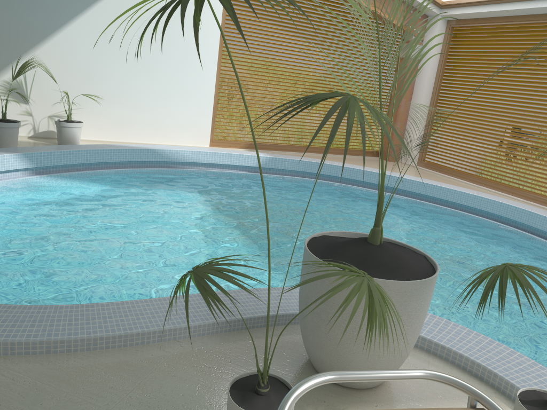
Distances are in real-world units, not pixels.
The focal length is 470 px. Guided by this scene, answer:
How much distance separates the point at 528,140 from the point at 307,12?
4.79 metres

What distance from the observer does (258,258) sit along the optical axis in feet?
14.9

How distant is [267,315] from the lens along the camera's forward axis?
161 cm

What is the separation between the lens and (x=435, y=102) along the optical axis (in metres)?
9.88

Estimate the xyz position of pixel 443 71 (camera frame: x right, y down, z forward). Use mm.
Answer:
(3497, -2740, 9737)

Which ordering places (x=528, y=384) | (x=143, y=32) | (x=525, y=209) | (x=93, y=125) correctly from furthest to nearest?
(x=93, y=125), (x=525, y=209), (x=528, y=384), (x=143, y=32)

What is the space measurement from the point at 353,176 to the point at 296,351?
615 centimetres

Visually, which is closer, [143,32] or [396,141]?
[143,32]

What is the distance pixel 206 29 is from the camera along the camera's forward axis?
8.25m

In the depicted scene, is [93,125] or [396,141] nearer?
[93,125]

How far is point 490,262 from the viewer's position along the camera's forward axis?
17.6 ft

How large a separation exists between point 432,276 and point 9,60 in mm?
7315

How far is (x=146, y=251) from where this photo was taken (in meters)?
4.33

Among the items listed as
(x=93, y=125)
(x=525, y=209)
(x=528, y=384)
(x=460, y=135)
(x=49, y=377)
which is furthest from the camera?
(x=460, y=135)

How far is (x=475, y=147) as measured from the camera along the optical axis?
1455 cm

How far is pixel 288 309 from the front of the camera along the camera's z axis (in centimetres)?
288

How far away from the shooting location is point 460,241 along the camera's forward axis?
601 cm

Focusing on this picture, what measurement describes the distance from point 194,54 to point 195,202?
338cm

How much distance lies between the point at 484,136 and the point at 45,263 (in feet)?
26.5

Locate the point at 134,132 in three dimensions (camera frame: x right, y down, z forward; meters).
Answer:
(-2.41, -1.26, 8.23)

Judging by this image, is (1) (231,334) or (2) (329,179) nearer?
(1) (231,334)

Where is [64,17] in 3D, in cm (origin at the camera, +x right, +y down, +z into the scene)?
(-322, -288, 730)

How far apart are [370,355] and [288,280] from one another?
199 centimetres
